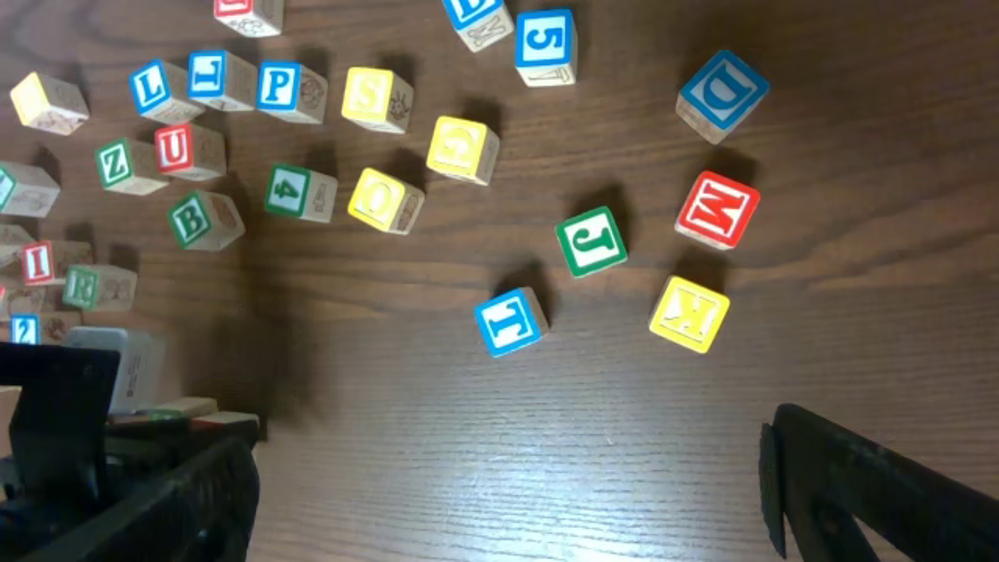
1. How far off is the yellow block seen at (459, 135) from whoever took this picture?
28.2 centimeters
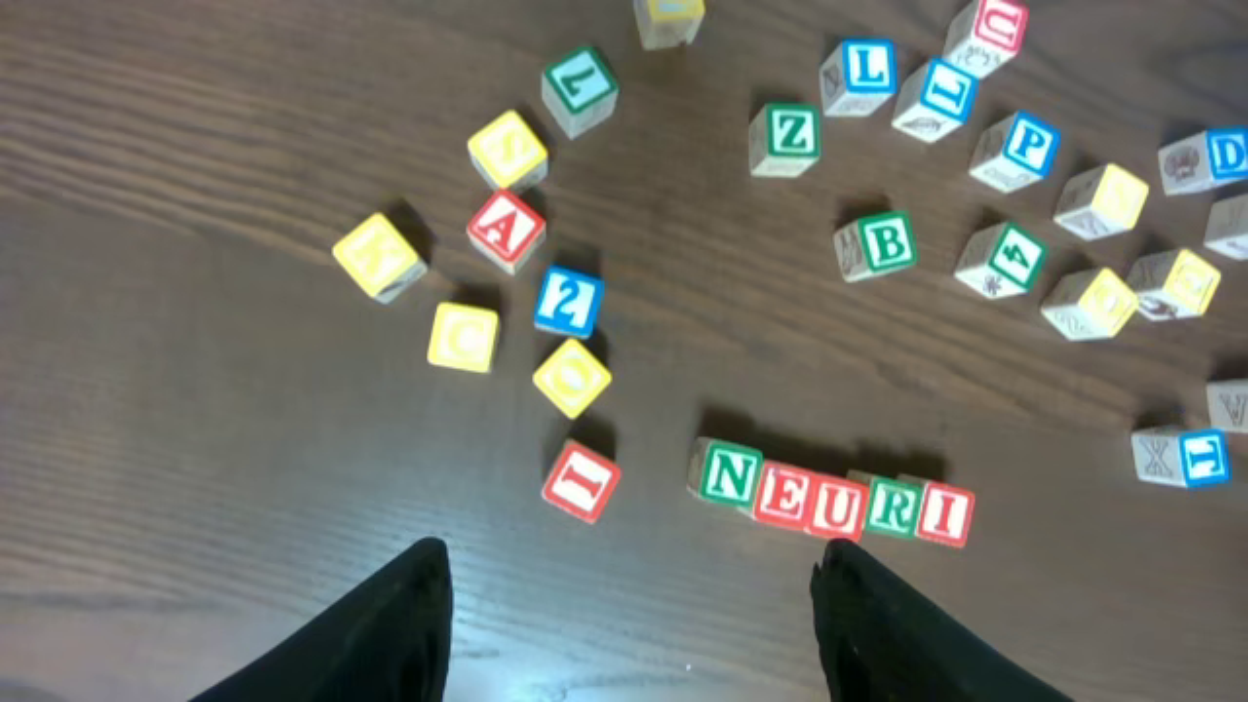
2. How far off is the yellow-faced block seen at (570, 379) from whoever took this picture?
31.6 centimeters
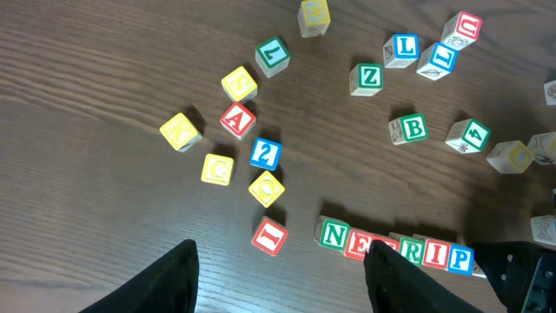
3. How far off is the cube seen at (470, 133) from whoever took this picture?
33.4 centimeters
